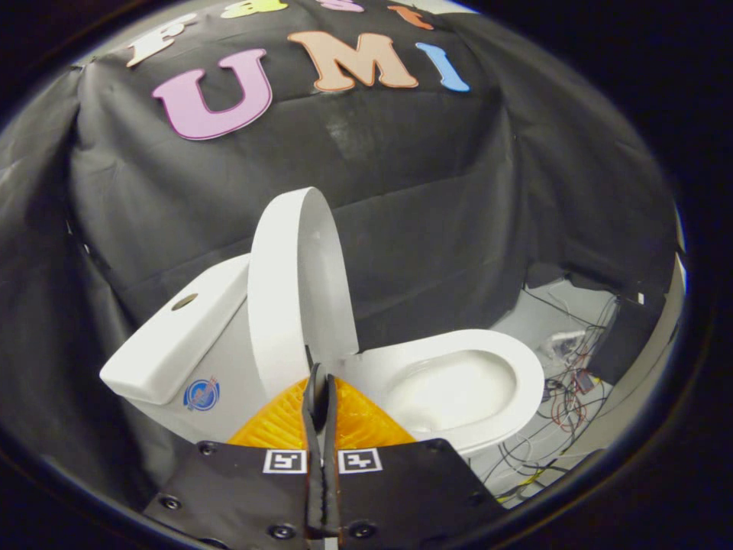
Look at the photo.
Of pixel (488, 205) and pixel (195, 128), the more distant from the viewpoint is pixel (488, 205).
For pixel (198, 237) versus pixel (347, 186), closer to the camera is pixel (198, 237).
Relative to the camera, pixel (276, 325) sits at a depth of 12.2 centimetres.
The direct distance between pixel (347, 186) and pixel (473, 315) works out to 75.1 centimetres.
Between pixel (473, 315) and pixel (370, 258), the more distant from the lens is pixel (473, 315).
